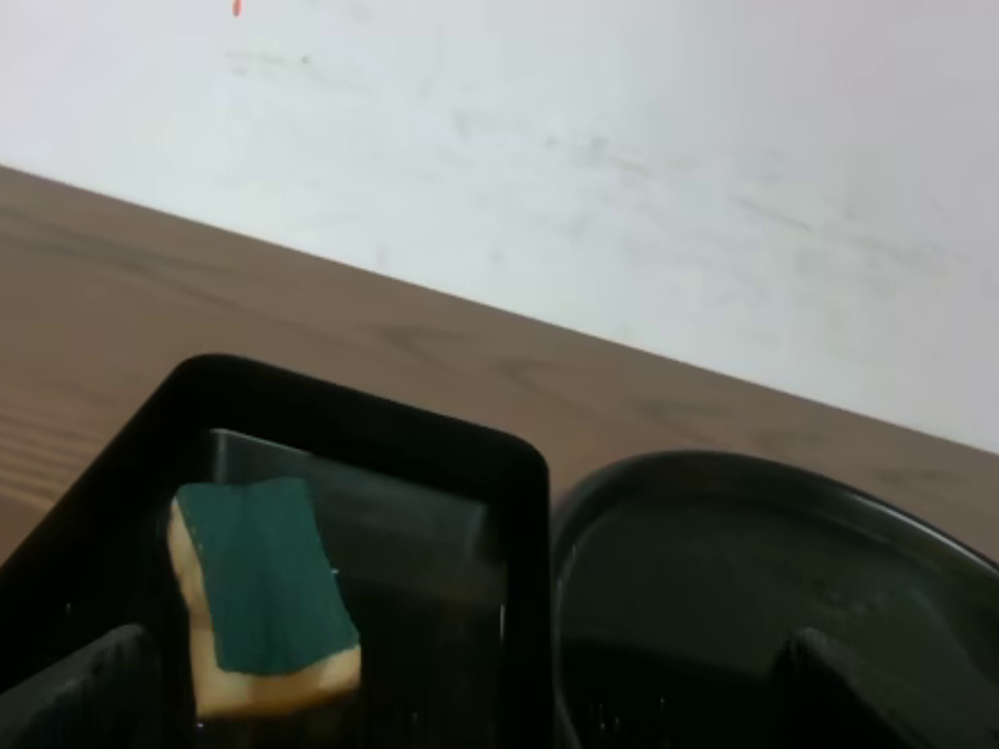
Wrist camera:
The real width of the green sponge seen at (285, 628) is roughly two inches.
